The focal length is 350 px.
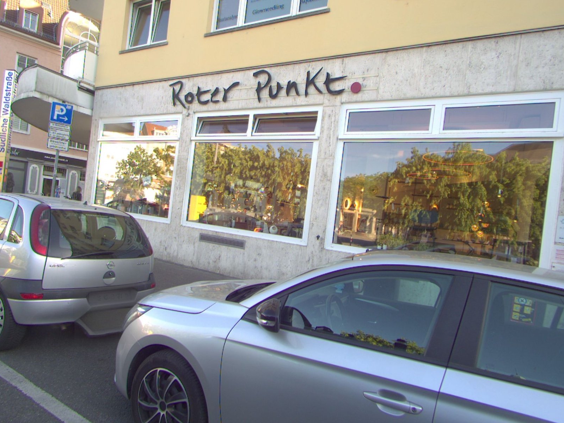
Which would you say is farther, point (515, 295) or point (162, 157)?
point (162, 157)

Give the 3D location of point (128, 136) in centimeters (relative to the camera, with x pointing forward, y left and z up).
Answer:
(925, 416, 194)

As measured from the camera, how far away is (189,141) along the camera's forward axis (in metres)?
8.16

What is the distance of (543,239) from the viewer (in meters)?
6.23

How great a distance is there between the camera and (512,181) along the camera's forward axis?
1208cm

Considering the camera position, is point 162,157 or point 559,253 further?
point 162,157

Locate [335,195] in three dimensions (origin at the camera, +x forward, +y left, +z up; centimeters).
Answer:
(648, -98, 28)

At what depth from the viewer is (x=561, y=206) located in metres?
4.96

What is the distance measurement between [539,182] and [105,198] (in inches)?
422

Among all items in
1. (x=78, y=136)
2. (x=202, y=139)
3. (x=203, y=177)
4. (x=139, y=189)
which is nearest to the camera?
(x=202, y=139)

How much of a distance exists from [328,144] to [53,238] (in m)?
4.79

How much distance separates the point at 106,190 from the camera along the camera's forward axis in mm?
10066

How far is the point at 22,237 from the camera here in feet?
9.89

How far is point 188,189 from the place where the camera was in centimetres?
815

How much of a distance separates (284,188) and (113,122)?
5.78 meters

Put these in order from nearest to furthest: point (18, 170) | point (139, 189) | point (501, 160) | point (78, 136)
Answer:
1. point (139, 189)
2. point (501, 160)
3. point (78, 136)
4. point (18, 170)

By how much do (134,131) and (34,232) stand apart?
348 inches

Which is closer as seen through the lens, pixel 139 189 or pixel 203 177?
pixel 203 177

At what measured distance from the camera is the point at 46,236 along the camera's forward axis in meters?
3.15

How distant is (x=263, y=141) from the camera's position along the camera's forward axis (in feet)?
23.8

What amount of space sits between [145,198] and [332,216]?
5.18 meters

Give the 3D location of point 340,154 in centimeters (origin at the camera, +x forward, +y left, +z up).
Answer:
(650, -107, 101)

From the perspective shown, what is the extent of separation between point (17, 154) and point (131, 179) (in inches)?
747
